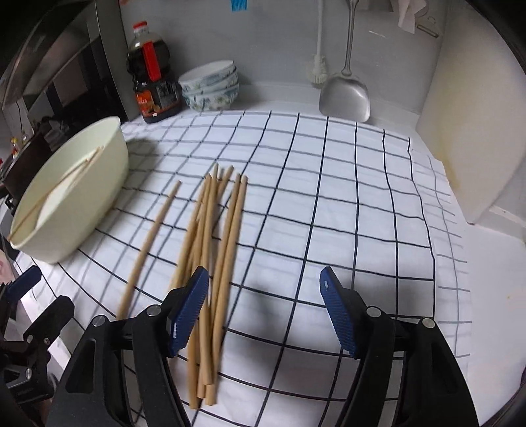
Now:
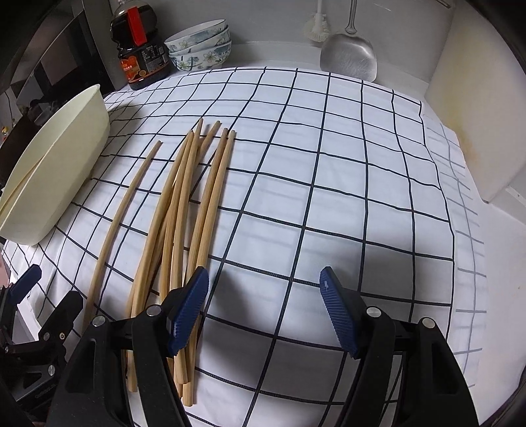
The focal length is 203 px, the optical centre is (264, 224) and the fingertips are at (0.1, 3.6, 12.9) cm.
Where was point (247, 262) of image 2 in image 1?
[261, 288]
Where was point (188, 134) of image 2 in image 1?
[206, 177]
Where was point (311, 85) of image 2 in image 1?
[311, 130]
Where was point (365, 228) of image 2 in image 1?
[355, 259]
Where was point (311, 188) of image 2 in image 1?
[311, 227]
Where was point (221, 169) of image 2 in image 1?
[237, 210]
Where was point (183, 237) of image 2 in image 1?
[208, 267]
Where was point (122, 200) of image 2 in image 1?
[148, 232]
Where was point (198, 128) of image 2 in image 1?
[215, 171]
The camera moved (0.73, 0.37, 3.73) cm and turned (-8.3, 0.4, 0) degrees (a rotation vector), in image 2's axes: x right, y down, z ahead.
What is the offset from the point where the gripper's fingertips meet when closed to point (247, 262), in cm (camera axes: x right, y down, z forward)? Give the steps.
Match in image 1: (261, 288)
Lens distortion: small
Without the rotation = (261, 288) rotated by (8.3, -0.4, 0) degrees = (260, 257)
Disparity in x = 260 - 247 = 13 px
Pixels from centre = 260 - 264 = -4 px
Depth = (focal length * move right - pixels from centre * move ahead) / disparity = (203 * 0.73 - (-4) * 3.73) / 13 = (148.19 - (-14.92)) / 13 = 163.11 / 13 = 12.5 cm
Right of the camera = (x - centre x) * depth / focal length = (247 - 264) * 12.5 / 203 = -1.0 cm
Down from the camera = (y - centre y) * depth / focal length = (262 - 224) * 12.5 / 203 = 2.3 cm
From the fingertips = (right, down, depth) - fingertips = (-1.0, 2.3, 12.5) - (0.1, 3.6, 12.9) = (-1.1, -1.3, -0.4) cm
If I closed now, would that point be between the fingertips? maybe
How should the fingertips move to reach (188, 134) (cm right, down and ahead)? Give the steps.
Match in image 1: (206, 177)
Lens distortion: too large to triangulate
Depth ≈ 18.0 cm
Right of the camera ≈ -7.6 cm
Down from the camera ≈ -9.0 cm
From the fingertips = (right, down, depth) - fingertips = (-7.6, -9.0, 18.0) - (0.1, 3.6, 12.9) = (-7.7, -12.6, 5.1) cm
If I closed now, would that point be between the fingertips? no
